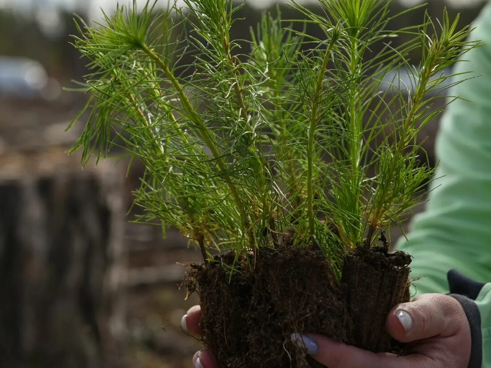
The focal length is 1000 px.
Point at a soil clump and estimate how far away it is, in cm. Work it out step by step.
Location: (296, 302)
Edge pixels: (204, 313), (409, 289)
Size in the image = sqrt((409 - 204)^2 + (313 - 289)^2) = 206 px
True size: about 12.5 cm
Distance = focal length * true size / size in the image = 1000 * 12.5 / 206 = 60.7 cm
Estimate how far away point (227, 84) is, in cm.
60.5
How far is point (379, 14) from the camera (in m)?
0.61
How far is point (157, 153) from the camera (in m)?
0.61
